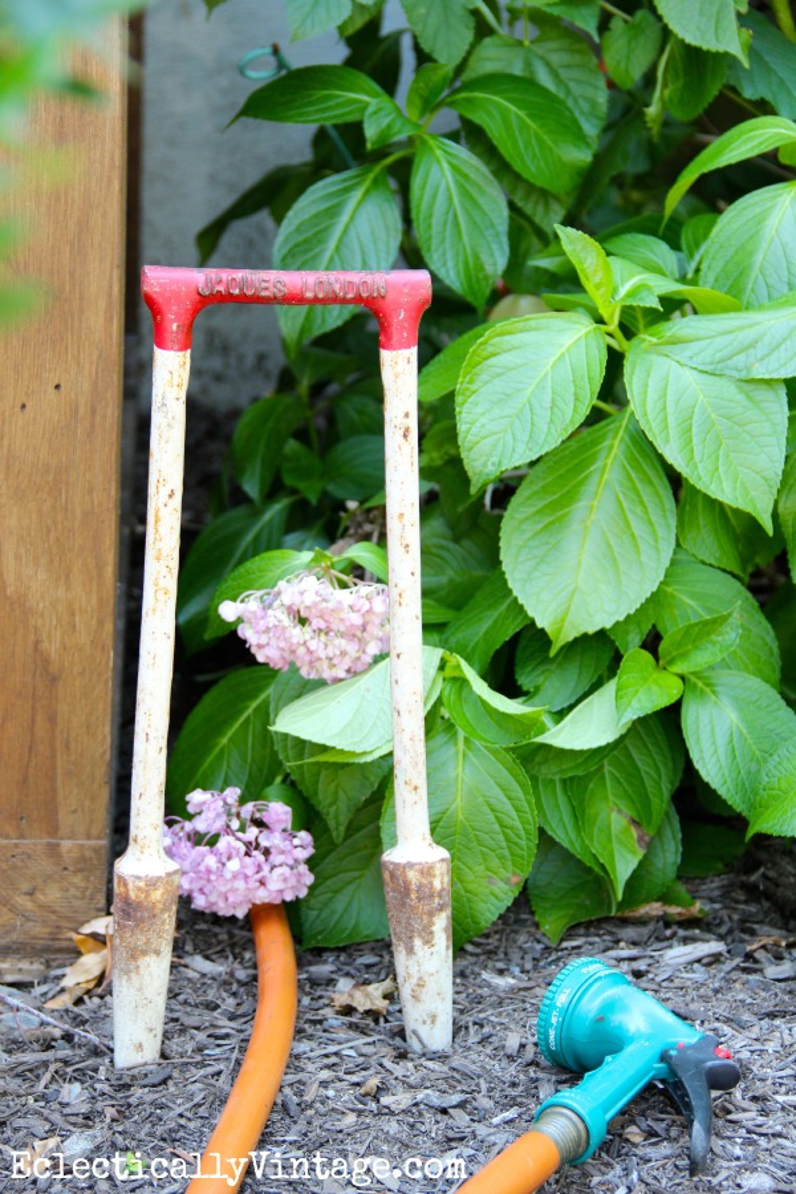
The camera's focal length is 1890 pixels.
**Question:** Estimate how far from the lens the red painted top bar at (284, 289) is. [mm] Format: JSON
**Answer:** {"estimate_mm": 890}

**Question:** How far back from the lens is the black nozzle trigger at (698, 1087)? [mm] Format: JSON
**Answer:** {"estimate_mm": 853}

**Question:** distance from camera to the flower cluster at (313, 625)? [mm] Format: JSON
**Answer:** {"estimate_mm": 953}

**Question:** In the actual world, the flower cluster at (313, 625) is how far from the green leaf at (589, 531)? [mm] Format: JSON
**Answer:** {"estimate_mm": 155}

**Question:** what is distance of the point at (301, 255) to the camera
[mm] Format: JSON
**Answer:** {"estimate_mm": 1105}

**Question:** How far from the camera would you say the green leaf at (589, 531) is? [mm] Format: JSON
**Answer:** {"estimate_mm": 991}

**Question:** Can you tell how far the teal hose nozzle at (626, 1054) is from the camera? [mm] Format: JSON
**Answer:** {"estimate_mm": 864}

